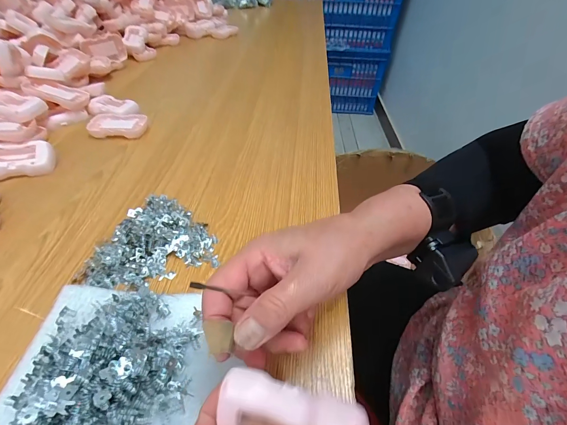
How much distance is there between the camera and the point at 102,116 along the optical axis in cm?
50.8

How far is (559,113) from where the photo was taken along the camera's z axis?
0.792 feet

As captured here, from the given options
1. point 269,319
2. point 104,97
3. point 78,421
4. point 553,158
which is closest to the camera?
point 269,319

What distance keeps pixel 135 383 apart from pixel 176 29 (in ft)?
3.167

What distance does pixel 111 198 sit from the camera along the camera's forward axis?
38.7cm

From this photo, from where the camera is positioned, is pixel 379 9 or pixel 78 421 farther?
pixel 379 9

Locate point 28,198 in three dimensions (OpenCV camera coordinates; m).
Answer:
(-0.334, -0.018, 0.381)

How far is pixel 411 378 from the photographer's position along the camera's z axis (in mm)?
295

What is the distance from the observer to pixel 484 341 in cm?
23.0

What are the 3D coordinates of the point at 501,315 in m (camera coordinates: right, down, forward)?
(0.164, 0.078, 0.219)

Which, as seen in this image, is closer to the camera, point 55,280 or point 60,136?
point 55,280

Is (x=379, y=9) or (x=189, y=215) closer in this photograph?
(x=189, y=215)

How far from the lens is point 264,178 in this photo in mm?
424

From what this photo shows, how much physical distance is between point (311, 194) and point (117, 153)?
12.17 inches

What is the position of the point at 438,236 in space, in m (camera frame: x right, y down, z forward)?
(0.143, 0.023, 0.269)

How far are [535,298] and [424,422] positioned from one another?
0.494ft

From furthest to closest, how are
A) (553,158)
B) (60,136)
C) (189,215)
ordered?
(60,136) > (189,215) > (553,158)

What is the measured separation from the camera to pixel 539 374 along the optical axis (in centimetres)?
18.2

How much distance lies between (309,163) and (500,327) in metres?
0.317

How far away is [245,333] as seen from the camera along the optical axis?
0.564 ft

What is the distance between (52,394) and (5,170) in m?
0.343

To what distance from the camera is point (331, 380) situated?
0.238m

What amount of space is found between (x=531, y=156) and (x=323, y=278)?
235mm
